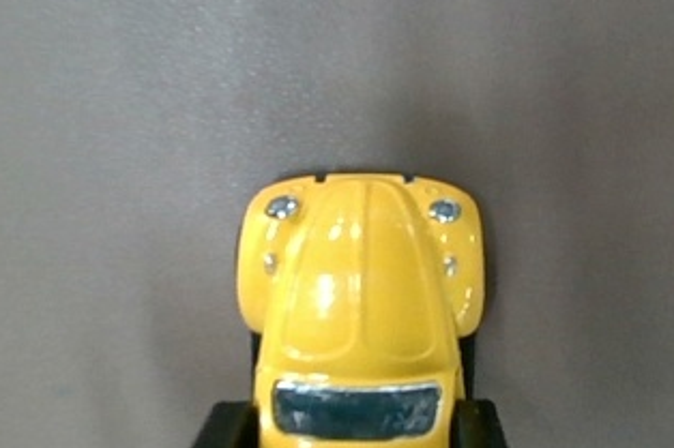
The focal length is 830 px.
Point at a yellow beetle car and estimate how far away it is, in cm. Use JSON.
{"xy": [361, 262], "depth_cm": 14.7}
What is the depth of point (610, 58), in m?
0.165
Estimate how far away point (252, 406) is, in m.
0.155
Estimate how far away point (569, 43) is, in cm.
16.5
